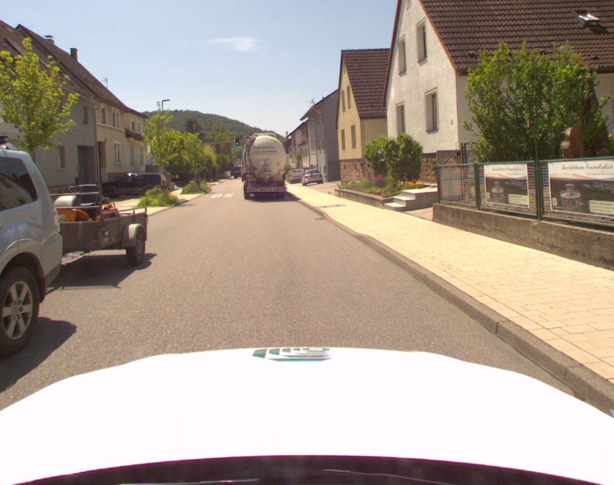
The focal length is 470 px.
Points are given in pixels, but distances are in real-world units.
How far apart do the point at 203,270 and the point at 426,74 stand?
13477 millimetres

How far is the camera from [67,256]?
203 inches

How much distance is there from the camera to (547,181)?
7097mm

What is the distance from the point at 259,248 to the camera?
375 inches

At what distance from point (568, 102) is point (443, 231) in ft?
13.2

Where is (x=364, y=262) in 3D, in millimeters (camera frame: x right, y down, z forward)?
(936, 288, 7955)

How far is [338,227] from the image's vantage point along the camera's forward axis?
12891 mm

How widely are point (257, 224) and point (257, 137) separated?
1338 cm

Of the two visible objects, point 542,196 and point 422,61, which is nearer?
point 542,196

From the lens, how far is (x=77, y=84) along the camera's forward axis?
30.7m

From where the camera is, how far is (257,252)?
29.8 feet

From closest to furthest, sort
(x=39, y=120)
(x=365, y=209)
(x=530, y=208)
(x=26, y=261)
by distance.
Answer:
(x=26, y=261)
(x=530, y=208)
(x=39, y=120)
(x=365, y=209)

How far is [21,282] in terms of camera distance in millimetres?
4240

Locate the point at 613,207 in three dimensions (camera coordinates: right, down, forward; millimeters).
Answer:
(3702, -448, 5917)

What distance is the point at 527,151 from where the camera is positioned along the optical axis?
11034 millimetres

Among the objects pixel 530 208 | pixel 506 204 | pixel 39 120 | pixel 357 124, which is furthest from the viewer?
pixel 357 124

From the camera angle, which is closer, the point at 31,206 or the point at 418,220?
the point at 31,206

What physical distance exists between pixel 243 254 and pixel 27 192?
15.6 feet

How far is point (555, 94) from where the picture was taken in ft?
34.5

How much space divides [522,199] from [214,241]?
250 inches

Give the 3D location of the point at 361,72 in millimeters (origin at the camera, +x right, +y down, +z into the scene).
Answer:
(3661, -11234, 30564)

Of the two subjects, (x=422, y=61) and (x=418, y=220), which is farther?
(x=422, y=61)

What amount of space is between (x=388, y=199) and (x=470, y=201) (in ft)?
19.1
